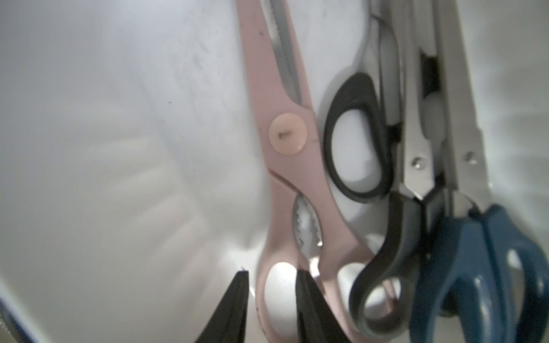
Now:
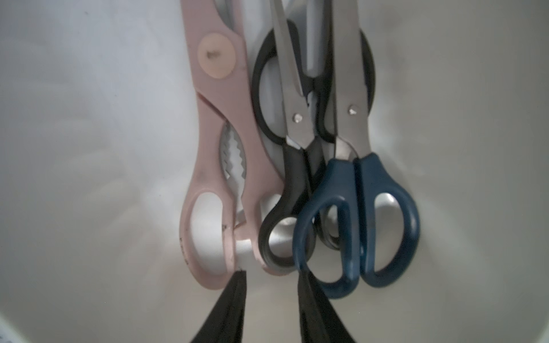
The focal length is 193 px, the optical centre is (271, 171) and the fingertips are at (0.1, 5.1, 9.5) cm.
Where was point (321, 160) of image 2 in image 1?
[439, 213]
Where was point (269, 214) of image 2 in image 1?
[364, 277]
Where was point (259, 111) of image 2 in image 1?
[333, 171]
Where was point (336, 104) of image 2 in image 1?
[452, 152]
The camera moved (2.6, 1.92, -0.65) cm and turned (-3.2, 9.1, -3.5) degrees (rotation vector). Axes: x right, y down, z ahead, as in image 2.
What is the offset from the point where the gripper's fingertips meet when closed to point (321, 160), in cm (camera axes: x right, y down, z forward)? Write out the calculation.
Same point in image 1: (439, 213)
Lens distortion: small
Corrected for the turn = (439, 213) rotated by (3.2, -9.1, 3.5) degrees = (388, 206)
Shift in x = 388 − 321 = 67 px
Pixels from centre = 388 − 271 = 117 px
Depth = (focal length × move right − pixels from centre × move ahead) / shift = (193 × 2.6 − 117 × (-0.65)) / 67 = (501.8 − (-76.05)) / 67 = 577.85 / 67 = 8.6 cm
Right of the camera = (x − centre x) × depth / focal length = (321 − 271) × 8.6 / 193 = 2.2 cm
Down from the camera = (y − centre y) × depth / focal length = (160 − 171) × 8.6 / 193 = -0.5 cm
From the fingertips = (right, down, depth) − fingertips = (2.2, -0.5, 8.6) − (0.1, 5.1, 9.5) = (2.1, -5.6, -0.9) cm
Would the fingertips close on that exact spot? no
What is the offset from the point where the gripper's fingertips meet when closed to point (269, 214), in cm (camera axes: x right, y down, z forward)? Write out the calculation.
Same point in image 1: (364, 277)
Lens distortion: small
Corrected for the turn = (364, 277) rotated by (3.2, -9.1, 3.5) degrees = (321, 262)
Shift in x = 321 − 269 = 52 px
Pixels from centre = 321 − 271 = 50 px
Depth = (focal length × move right − pixels from centre × move ahead) / shift = (193 × 2.6 − 50 × (-0.65)) / 52 = (501.8 − (-32.5)) / 52 = 534.3 / 52 = 10.3 cm
Right of the camera ≈ -0.1 cm
Down from the camera ≈ 2.1 cm
From the fingertips = (right, down, depth) − fingertips = (-0.1, 2.1, 10.3) − (0.1, 5.1, 9.5) = (-0.2, -3.0, 0.8) cm
Would the fingertips close on that exact spot? no
